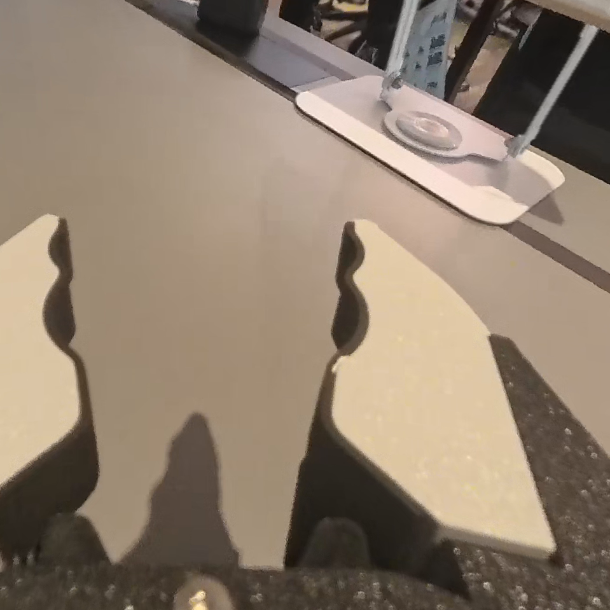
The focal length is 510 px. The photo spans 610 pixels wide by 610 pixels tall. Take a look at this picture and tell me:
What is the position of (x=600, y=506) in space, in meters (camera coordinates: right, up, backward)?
(0.035, -0.024, -0.074)

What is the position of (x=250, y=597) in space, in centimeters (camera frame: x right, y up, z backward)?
(-0.6, -2.8, -5.3)

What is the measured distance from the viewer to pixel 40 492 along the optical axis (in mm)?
63

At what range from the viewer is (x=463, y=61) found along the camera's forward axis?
189.3 cm

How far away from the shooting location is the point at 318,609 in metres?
0.054

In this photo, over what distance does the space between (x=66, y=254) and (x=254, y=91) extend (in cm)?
42.5

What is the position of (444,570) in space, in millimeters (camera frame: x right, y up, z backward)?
(15, -31, -68)

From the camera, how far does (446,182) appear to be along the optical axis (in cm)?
45.4

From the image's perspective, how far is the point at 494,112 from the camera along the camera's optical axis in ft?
4.091

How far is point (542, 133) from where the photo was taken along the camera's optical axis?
120.2 centimetres

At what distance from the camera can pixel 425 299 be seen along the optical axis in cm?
10.4

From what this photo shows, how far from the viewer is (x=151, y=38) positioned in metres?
0.510

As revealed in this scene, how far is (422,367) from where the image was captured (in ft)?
0.291
